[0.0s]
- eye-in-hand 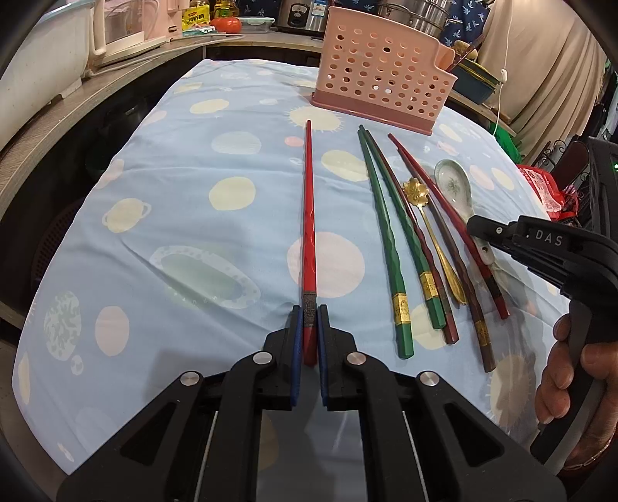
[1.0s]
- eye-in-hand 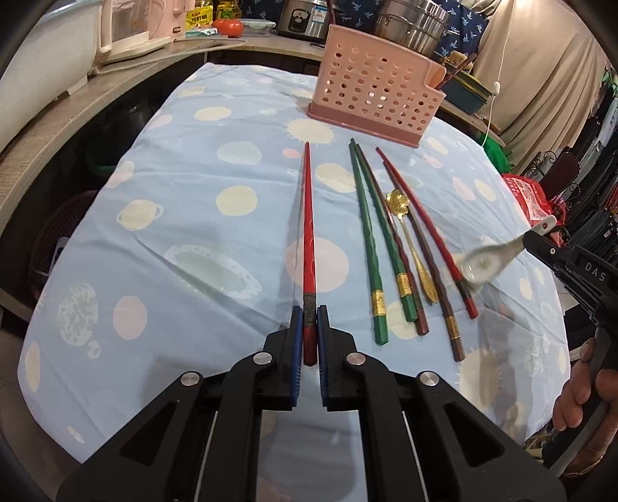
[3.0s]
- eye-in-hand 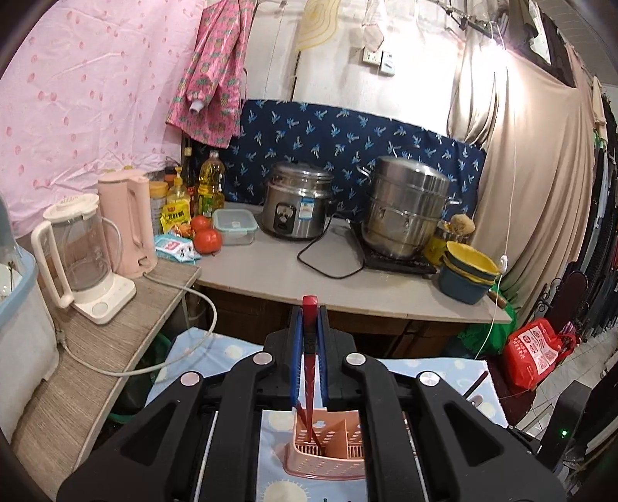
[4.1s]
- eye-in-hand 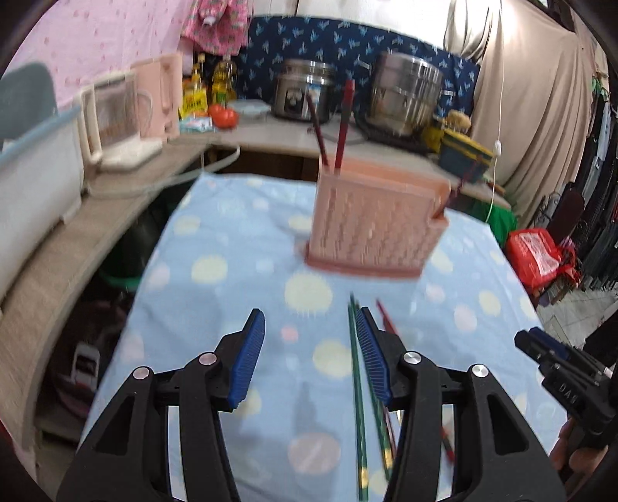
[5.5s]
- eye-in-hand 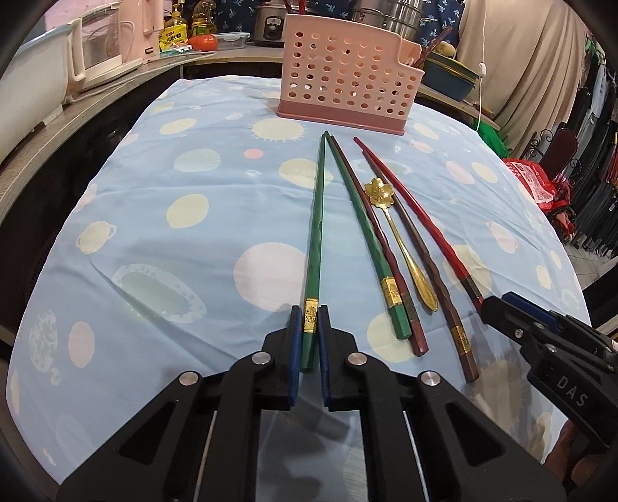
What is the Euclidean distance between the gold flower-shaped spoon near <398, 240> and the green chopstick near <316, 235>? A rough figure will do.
6 centimeters
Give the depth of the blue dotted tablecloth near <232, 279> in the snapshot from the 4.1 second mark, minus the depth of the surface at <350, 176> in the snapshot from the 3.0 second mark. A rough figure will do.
-73 centimeters
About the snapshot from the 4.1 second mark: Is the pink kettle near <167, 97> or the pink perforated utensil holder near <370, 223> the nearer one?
the pink perforated utensil holder
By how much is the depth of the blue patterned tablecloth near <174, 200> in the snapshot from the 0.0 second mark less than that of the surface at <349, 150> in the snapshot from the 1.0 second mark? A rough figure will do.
12 centimeters
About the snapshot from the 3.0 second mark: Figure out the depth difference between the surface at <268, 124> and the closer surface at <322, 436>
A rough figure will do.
68 centimeters
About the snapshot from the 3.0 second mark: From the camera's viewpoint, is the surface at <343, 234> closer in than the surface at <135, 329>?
nope
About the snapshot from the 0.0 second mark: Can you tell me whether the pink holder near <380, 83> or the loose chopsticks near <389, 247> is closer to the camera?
the loose chopsticks
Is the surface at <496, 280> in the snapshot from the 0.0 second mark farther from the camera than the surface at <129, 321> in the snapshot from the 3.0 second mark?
nope
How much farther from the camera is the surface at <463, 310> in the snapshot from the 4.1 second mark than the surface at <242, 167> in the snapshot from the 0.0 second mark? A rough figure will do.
12 centimeters
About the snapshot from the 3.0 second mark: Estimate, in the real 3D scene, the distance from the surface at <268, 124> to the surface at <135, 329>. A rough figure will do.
92 centimeters
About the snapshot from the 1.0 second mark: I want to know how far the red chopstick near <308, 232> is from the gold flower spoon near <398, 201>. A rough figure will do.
11 centimeters
